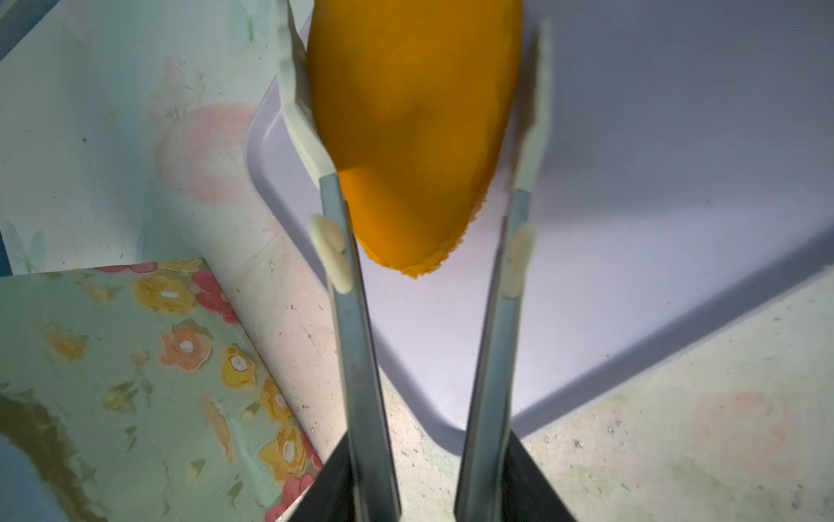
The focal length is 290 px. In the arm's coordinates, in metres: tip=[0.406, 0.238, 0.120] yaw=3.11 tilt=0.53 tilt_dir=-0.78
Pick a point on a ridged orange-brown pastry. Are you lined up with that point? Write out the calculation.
Ridged orange-brown pastry: pixel (412, 68)
Going straight down, the gripper lands at: (421, 441)
Gap right in the picture ≈ -0.011 m
Gap up in the picture ≈ 0.116 m
Picture right, in the arm's axes = (cos(yaw), sin(yaw)) = (cos(3.11), sin(3.11)) = (-1.000, 0.032)
Picture up, in the arm's axes = (-sin(yaw), cos(yaw)) = (-0.032, -1.000)
Move = gap right * picture right + gap up * picture up = -0.011 * (-1.000, 0.032) + 0.116 * (-0.032, -1.000) = (0.007, -0.116) m
New position = tip + move = (0.406, 0.238) + (0.007, -0.116) = (0.413, 0.122) m
Distance to move = sqrt(0.007^2 + (-0.116)^2) = 0.116 m
Lined up (within 0.02 m)? 0.116 >= 0.02, so no
